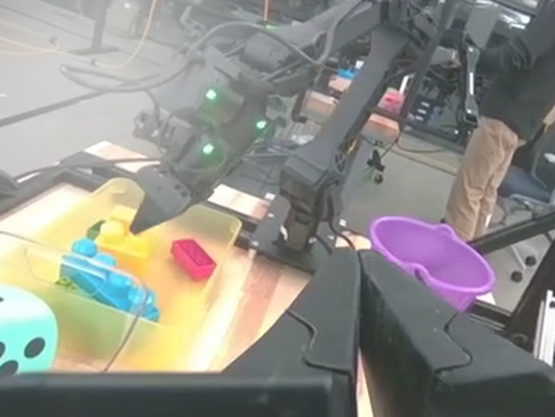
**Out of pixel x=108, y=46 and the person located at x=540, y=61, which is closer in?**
person located at x=540, y=61

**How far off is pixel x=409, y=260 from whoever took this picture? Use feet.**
2.2

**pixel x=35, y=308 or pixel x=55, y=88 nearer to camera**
pixel x=35, y=308

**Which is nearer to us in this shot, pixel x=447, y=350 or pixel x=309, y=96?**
pixel x=447, y=350

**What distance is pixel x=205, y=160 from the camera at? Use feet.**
1.8

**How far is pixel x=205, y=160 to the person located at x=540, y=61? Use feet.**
6.0

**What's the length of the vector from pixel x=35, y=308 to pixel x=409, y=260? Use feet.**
1.5

